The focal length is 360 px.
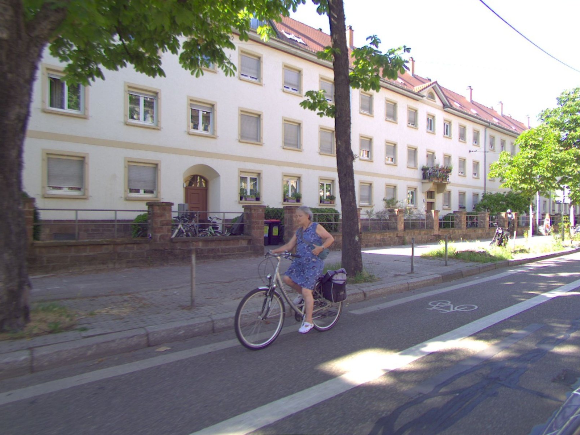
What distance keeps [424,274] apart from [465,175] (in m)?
27.5

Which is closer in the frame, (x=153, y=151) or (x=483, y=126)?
(x=153, y=151)

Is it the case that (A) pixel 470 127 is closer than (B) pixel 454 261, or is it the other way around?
(B) pixel 454 261

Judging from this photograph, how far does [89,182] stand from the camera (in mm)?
13971

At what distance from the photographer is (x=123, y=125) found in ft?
48.2

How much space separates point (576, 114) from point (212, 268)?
21.0m

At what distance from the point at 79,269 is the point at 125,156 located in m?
7.47

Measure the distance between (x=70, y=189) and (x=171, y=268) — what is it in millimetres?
7500

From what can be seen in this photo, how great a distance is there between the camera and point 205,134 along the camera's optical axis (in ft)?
55.1

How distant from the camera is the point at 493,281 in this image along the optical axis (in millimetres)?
8502

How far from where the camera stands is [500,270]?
10.2 meters

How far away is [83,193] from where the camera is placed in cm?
1395

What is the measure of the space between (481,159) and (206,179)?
1107 inches

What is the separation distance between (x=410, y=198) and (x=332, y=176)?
28.7 feet

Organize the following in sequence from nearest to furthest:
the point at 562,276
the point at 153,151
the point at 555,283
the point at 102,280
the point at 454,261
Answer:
the point at 102,280 < the point at 555,283 < the point at 562,276 < the point at 454,261 < the point at 153,151

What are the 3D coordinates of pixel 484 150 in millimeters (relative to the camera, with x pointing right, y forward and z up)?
(18847, 34572, 6286)

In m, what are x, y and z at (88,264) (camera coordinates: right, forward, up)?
(-4.75, 8.56, -1.07)

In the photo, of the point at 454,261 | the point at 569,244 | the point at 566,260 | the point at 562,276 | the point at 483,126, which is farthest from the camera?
the point at 483,126

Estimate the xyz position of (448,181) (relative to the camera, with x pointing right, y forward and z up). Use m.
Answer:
(12.89, 29.00, 2.82)

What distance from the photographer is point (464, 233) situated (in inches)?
782

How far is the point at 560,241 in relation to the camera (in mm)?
17499

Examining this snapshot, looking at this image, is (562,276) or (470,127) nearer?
(562,276)

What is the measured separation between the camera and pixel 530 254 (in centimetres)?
1320
